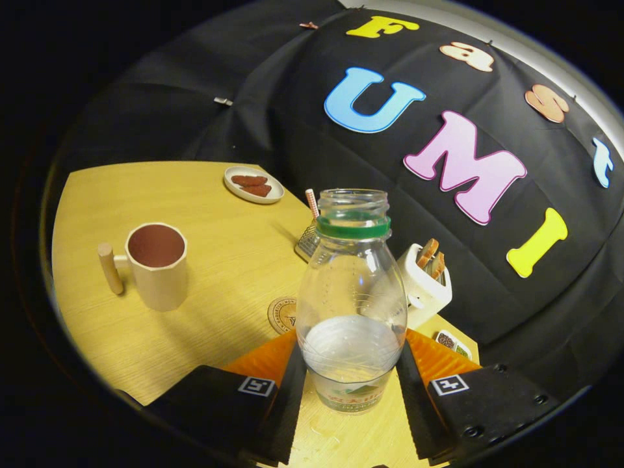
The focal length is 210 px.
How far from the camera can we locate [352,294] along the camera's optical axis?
88mm

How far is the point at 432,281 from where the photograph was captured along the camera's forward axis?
0.318 meters

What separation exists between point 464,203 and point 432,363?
631 mm

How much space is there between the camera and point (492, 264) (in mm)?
509

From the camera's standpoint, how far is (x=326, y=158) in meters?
0.704

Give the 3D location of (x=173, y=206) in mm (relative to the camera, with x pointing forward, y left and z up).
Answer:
(415, 328, 75)

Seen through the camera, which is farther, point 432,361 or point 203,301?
point 203,301

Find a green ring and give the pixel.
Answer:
[353,232]

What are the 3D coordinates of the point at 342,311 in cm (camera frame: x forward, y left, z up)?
(8.8, -1.2, -3.9)

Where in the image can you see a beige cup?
(156,266)

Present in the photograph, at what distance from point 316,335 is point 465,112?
79.5 centimetres

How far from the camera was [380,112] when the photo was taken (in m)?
0.577

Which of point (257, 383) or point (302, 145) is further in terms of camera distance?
point (302, 145)

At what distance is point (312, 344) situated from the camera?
0.311 ft

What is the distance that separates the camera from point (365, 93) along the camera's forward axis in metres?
0.581

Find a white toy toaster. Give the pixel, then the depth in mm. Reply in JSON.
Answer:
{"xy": [425, 282], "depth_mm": 313}

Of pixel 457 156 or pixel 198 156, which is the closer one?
pixel 457 156

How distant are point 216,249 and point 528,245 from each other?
2.943 feet

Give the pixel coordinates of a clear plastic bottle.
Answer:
(351, 305)

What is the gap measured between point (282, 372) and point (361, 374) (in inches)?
1.64

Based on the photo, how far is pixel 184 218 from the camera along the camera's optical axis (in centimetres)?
40.8

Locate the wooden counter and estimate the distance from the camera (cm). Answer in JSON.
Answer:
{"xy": [218, 260], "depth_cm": 36.5}

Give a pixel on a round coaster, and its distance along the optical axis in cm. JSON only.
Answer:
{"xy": [281, 316], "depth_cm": 32.2}
